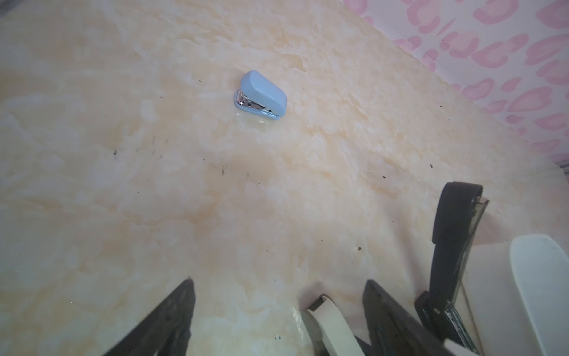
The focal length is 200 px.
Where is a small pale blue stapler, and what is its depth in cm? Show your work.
Location: (259, 98)
Opposite edges: (240, 87), (286, 104)
Size in the image = √((286 - 240)² + (104 - 87)²) = 49 px
Physical size ≈ 5.5 cm
Depth = focal length × physical size / size in the image = 200 × 5.5 / 49 = 22.4 cm
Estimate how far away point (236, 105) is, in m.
0.239
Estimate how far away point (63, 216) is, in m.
0.153
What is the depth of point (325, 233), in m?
0.231
